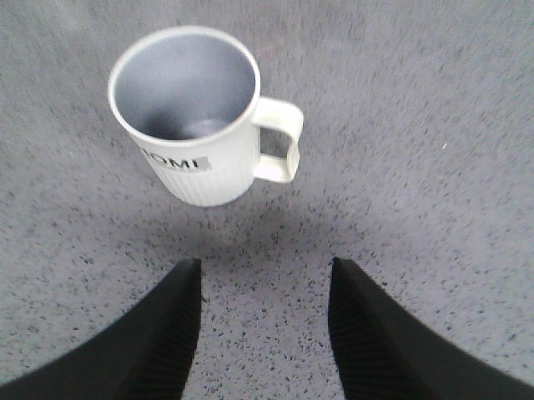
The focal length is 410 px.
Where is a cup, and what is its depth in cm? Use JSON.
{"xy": [184, 96], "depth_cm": 29.4}
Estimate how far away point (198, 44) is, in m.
0.252
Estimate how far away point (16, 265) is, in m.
0.283
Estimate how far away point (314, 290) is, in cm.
27.0
